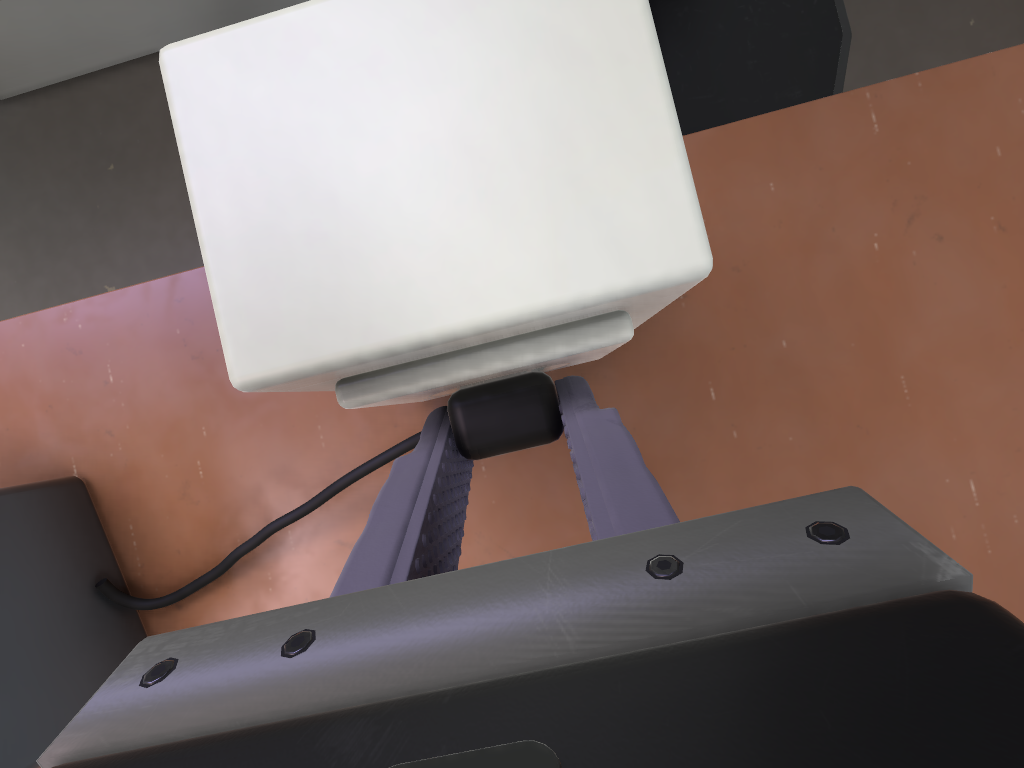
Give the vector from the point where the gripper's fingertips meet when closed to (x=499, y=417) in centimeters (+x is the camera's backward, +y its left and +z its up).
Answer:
(2.9, 0.4, 0.3)

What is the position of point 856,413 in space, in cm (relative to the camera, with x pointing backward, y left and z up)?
(-26.2, -18.0, -1.5)

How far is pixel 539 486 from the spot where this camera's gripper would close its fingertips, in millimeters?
100

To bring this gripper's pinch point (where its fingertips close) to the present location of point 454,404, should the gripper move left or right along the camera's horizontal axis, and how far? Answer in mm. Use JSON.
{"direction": "left", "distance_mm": 19}

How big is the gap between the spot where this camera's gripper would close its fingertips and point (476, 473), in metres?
0.101

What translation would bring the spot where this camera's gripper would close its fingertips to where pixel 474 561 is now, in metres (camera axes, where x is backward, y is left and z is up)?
(-0.092, 0.021, -0.084)

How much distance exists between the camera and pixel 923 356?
259mm

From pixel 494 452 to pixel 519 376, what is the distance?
2.5 cm

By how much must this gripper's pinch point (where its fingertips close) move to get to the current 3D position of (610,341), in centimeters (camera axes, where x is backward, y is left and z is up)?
(5.3, -2.6, 2.5)

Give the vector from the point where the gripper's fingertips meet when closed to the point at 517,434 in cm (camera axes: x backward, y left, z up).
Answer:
(2.9, -0.1, -0.2)

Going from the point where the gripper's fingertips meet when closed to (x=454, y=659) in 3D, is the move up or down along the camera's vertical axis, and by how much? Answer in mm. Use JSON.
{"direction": "down", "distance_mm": 19}

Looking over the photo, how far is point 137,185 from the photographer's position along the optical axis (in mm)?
1099

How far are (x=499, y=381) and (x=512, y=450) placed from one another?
0.022m

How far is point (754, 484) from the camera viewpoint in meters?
0.265

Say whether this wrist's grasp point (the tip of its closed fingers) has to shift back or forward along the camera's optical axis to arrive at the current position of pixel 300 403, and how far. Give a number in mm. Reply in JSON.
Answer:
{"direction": "forward", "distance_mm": 101}

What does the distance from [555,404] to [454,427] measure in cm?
3.3

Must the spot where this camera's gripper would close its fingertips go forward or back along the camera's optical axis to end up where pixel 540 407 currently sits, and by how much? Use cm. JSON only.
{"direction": "back", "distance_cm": 3.0}

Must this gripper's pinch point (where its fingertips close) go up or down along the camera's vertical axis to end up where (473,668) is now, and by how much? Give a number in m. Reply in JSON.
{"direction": "down", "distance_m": 0.019}

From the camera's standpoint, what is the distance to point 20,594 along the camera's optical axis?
0.785 ft

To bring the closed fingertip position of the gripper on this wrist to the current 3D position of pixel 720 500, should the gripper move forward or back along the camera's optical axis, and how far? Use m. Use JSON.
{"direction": "forward", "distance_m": 0.081}
